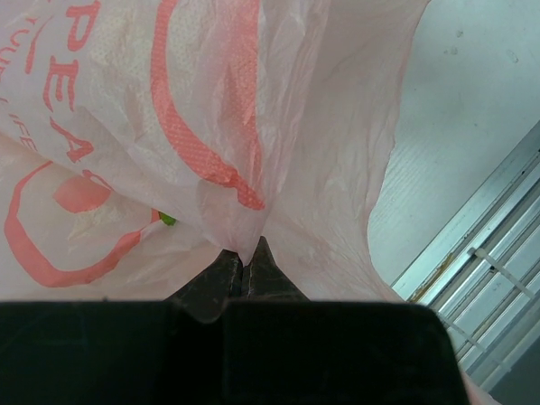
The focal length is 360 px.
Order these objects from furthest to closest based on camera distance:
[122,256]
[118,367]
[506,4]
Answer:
[506,4] → [122,256] → [118,367]

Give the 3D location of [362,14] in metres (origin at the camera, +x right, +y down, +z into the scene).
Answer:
(0.079, -0.160, 0.303)

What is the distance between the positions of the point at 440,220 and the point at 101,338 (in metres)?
0.335

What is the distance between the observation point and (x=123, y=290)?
0.279 meters

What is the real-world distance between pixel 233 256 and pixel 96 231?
0.193 m

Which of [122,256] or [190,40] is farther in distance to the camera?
[122,256]

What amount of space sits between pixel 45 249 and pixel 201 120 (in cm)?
23.3

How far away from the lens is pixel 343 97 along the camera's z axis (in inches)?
12.11

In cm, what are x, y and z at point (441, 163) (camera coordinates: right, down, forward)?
(15.3, -3.5, 31.8)

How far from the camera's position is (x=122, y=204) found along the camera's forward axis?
263mm

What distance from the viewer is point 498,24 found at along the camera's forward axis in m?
0.314

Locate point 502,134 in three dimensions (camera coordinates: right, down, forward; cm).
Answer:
(20.9, -6.1, 32.0)

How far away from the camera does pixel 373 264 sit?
320mm

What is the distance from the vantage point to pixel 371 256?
32.0 cm

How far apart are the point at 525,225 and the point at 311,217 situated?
8.03 inches

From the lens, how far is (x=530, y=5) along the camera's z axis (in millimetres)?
314

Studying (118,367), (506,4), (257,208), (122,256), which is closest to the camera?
(118,367)

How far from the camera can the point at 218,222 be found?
11.2 centimetres

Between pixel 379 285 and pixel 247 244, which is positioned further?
pixel 379 285

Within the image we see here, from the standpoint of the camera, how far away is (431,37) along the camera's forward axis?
312mm

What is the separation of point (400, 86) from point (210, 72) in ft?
0.832

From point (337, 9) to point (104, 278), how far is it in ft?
0.957

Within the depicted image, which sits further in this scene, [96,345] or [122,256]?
[122,256]
